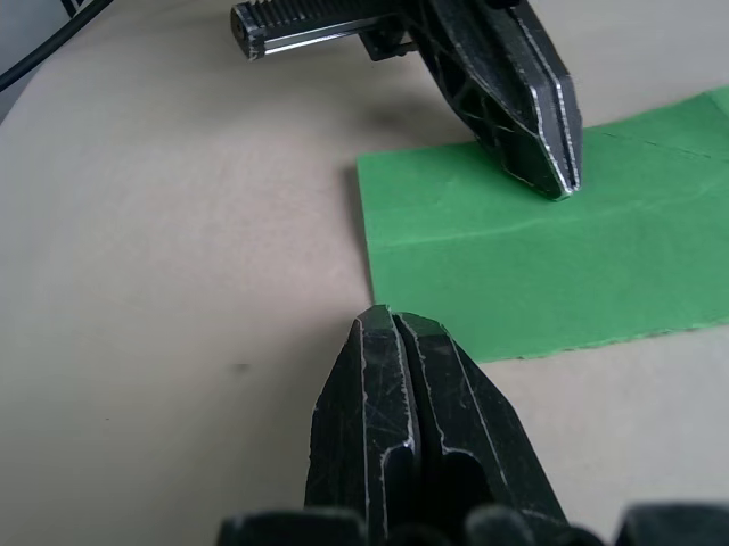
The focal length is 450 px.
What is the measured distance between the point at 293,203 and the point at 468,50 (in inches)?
2.68

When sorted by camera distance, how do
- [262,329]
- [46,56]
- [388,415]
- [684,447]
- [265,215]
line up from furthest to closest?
[46,56], [265,215], [262,329], [684,447], [388,415]

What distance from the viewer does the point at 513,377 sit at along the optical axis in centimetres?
10.0

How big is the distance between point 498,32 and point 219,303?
4.20 inches

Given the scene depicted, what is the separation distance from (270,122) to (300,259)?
0.221ft

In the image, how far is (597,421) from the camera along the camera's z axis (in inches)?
3.68

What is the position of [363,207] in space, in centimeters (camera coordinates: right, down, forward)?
(0.0, -1.9, 13.4)

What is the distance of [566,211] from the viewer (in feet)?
0.405

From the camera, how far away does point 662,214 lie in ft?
0.387

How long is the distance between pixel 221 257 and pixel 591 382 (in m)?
0.104

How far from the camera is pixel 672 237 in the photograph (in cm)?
11.4

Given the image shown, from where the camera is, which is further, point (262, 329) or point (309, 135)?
point (309, 135)

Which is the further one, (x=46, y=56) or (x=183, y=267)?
(x=46, y=56)

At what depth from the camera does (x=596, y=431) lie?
0.303 feet

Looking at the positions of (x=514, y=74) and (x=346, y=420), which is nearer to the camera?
(x=346, y=420)

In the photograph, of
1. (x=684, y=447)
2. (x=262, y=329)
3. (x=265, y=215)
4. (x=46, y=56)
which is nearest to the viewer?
(x=684, y=447)

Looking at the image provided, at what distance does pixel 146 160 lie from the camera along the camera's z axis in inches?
6.60

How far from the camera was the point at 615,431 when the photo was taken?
92 mm

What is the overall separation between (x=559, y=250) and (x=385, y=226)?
4.7 cm

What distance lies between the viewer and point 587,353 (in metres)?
0.101

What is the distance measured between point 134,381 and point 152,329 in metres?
0.015

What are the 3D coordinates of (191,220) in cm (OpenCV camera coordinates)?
(-5.7, -1.7, 14.6)

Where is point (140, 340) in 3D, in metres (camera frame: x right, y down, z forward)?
(-0.061, 0.019, 0.120)
